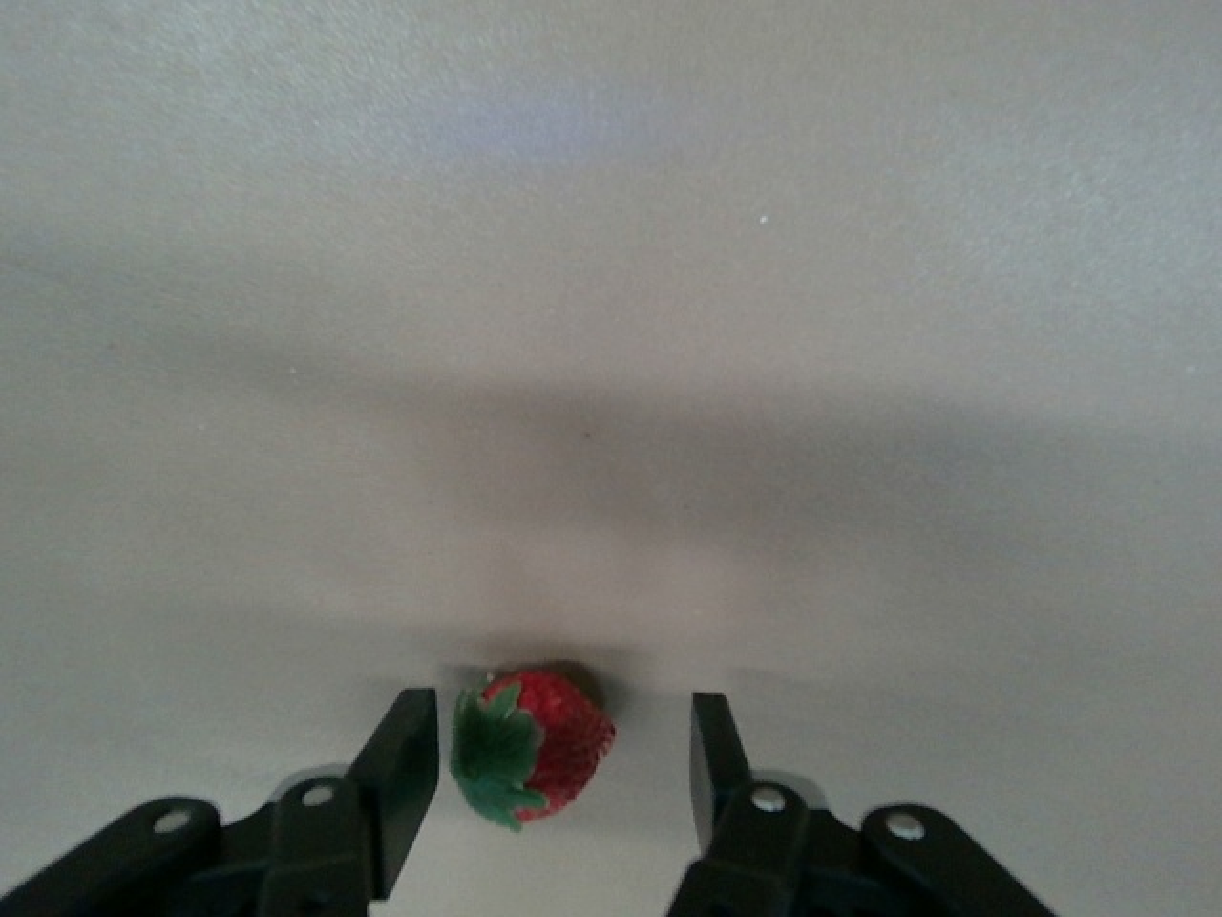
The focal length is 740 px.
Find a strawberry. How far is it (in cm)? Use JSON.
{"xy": [531, 740], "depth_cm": 15.0}
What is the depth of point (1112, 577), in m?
0.17
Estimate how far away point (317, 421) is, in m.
0.15
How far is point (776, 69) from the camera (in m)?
0.14
